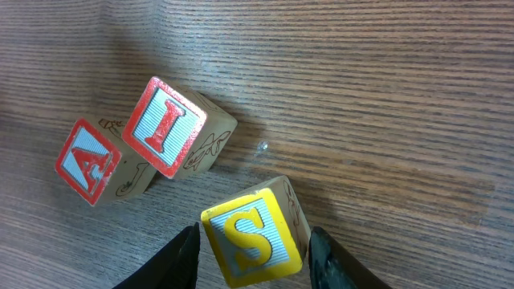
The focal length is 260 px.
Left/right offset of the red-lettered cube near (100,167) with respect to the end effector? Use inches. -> Left by 2.5 in.
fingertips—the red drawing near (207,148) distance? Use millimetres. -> 40 mm.
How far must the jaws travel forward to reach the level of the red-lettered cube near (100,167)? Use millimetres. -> 23 mm.
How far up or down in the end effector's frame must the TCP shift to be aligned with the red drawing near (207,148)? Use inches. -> Up by 0.9 in.
